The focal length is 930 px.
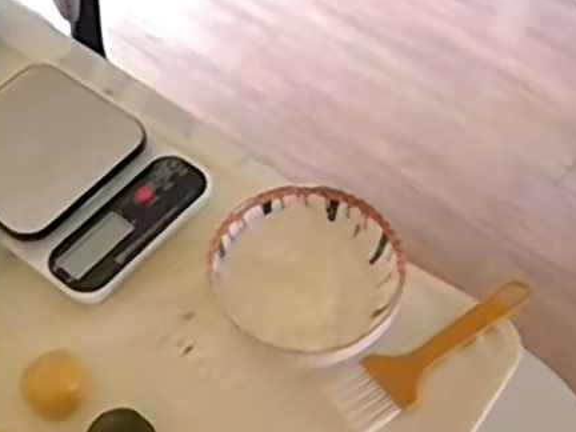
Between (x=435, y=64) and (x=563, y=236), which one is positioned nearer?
(x=563, y=236)

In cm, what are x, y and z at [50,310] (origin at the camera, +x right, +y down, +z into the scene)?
(-15.1, 6.0, 58.4)

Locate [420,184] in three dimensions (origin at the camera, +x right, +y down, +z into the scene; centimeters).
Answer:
(21.7, -5.1, 154.9)

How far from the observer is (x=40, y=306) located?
0.584m

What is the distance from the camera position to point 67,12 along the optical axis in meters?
1.053

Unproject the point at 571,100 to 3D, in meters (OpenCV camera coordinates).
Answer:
(0.514, -0.210, 1.735)

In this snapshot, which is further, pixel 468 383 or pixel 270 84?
pixel 270 84

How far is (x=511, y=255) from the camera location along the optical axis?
1483 mm

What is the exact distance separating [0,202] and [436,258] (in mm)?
997

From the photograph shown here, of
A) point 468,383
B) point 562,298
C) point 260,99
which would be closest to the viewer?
point 468,383

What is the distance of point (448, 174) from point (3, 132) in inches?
41.45

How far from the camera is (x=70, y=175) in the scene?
0.624 m

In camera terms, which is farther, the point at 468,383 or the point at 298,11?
the point at 298,11

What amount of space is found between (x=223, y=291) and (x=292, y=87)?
46.33 inches

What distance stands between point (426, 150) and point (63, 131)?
3.386 ft

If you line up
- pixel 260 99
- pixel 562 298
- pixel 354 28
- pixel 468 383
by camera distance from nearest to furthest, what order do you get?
pixel 468 383
pixel 562 298
pixel 260 99
pixel 354 28

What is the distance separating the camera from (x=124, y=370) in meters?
0.572

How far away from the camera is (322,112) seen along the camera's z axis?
165.7 cm

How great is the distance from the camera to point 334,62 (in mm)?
1763

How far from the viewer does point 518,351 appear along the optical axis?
0.585m

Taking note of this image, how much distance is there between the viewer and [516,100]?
170.2 cm

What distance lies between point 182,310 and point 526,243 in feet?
3.292

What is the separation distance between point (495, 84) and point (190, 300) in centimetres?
124.1
